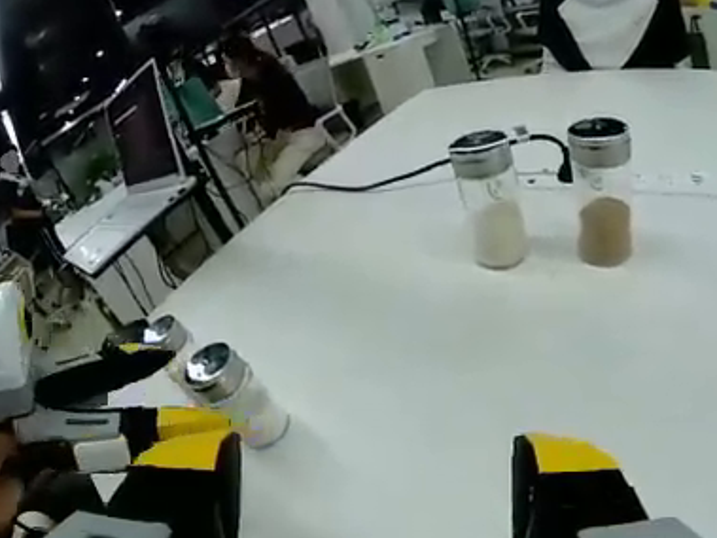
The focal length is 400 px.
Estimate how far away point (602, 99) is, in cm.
63.9
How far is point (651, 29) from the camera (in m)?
0.689
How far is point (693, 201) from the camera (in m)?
0.332
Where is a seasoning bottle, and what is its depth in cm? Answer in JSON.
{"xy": [483, 163], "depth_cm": 31.4}
